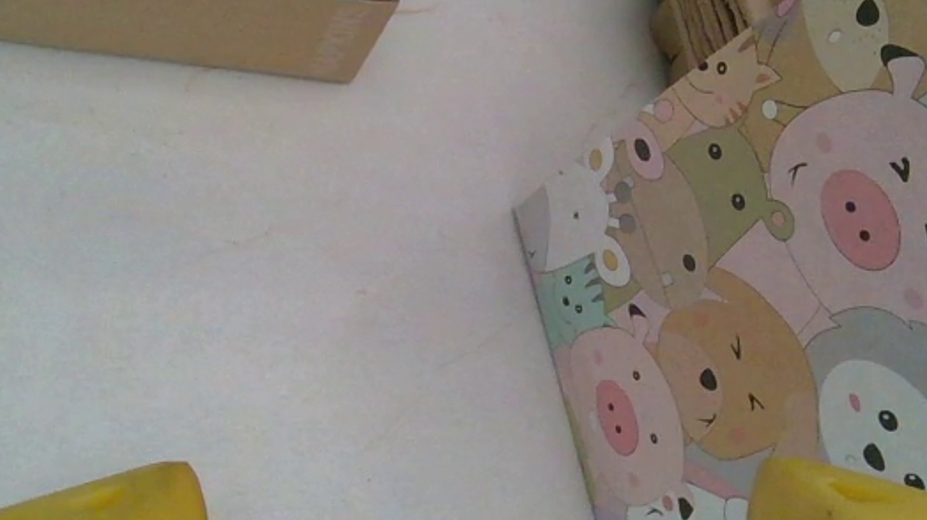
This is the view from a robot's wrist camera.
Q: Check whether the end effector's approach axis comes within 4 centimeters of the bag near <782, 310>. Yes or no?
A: no
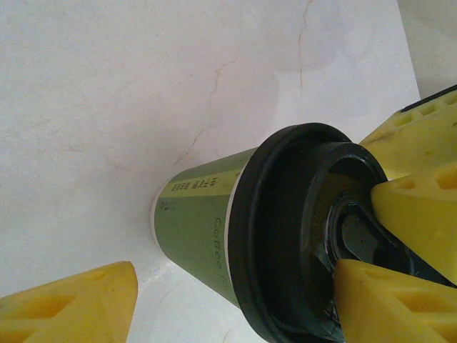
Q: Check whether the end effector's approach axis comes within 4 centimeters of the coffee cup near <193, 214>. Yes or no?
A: yes
